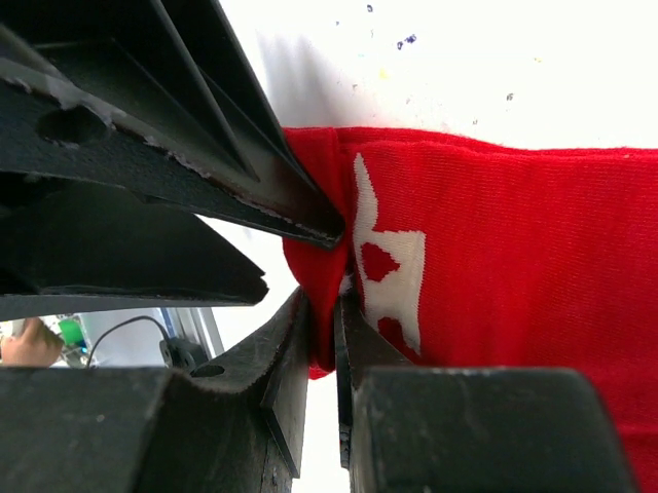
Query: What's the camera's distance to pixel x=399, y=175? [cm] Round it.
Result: 11 centimetres
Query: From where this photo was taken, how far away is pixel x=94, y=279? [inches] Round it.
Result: 4 inches
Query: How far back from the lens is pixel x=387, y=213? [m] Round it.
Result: 0.11 metres
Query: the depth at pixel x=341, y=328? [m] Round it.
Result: 0.10 metres
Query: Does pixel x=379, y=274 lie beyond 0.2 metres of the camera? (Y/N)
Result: N
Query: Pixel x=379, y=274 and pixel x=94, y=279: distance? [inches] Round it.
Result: 3 inches
